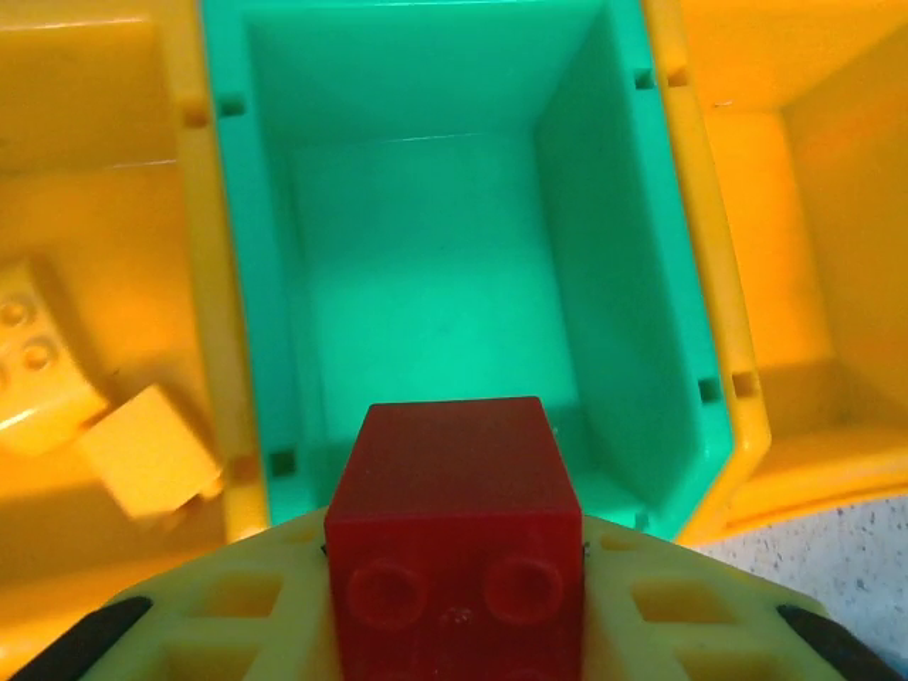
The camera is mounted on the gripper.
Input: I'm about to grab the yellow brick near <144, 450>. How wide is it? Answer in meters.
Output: The yellow brick near <144, 450>: about 0.031 meters.
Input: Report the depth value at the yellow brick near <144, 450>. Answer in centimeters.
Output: Estimated at 18.2 centimeters.
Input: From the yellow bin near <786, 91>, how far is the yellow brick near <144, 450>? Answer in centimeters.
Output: Roughly 29.1 centimeters.
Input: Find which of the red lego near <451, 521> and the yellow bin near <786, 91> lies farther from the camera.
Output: That's the yellow bin.
